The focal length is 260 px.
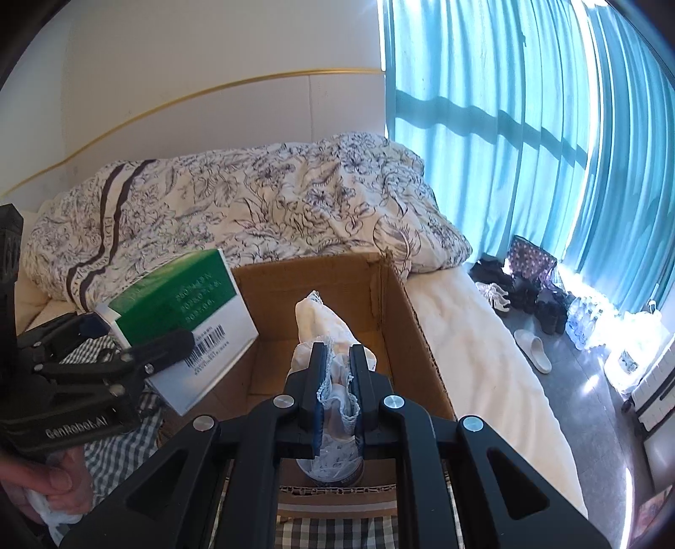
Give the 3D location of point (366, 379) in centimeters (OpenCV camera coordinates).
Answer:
(1.1, 3.5, 9.2)

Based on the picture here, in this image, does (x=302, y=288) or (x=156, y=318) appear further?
(x=302, y=288)

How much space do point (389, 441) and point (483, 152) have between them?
1.490m

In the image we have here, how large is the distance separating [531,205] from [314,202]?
1.579m

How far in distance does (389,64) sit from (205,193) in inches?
38.76

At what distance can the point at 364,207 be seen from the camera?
0.489m

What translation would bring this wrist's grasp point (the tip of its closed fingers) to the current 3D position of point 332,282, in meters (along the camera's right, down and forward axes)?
(-0.007, -0.039, 0.226)

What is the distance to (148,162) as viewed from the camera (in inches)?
29.32

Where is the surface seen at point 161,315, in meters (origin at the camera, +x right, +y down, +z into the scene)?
(-0.100, 0.018, 0.124)

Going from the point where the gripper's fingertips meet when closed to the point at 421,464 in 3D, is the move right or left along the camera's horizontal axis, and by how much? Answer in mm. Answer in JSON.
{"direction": "right", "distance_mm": 19}

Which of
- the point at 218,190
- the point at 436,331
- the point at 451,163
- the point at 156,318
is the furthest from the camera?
the point at 451,163

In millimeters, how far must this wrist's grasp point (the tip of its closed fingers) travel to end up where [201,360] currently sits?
91

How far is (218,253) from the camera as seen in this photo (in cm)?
15.9

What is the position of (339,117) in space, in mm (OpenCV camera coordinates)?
(9, -733, 982)

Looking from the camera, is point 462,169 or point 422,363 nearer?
point 422,363

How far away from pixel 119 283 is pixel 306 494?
2.150ft

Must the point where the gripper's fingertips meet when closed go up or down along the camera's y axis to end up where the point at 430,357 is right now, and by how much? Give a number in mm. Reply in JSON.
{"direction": "down", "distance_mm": 24}

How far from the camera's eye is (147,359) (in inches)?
4.05

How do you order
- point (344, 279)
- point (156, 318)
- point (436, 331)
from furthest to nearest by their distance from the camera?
point (436, 331)
point (344, 279)
point (156, 318)

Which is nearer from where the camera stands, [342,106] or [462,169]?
[342,106]

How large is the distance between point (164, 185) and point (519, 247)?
1.939 meters

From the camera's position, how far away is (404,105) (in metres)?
1.004

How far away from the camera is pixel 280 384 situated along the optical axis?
35.3cm

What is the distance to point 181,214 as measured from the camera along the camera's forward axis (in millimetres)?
651

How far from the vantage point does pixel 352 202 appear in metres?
0.507

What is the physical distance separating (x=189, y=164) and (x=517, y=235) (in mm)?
1858

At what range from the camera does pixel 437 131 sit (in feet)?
3.544
